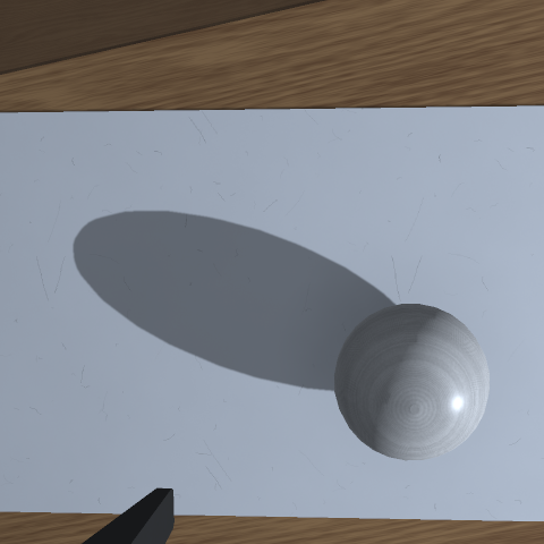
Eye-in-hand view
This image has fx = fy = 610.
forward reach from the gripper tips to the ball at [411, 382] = 0.064 m
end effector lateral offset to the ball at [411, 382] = Right 0.019 m
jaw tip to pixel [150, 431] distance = 0.176 m
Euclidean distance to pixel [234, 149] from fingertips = 0.180 m
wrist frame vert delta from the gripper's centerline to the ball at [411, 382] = Up 0.017 m
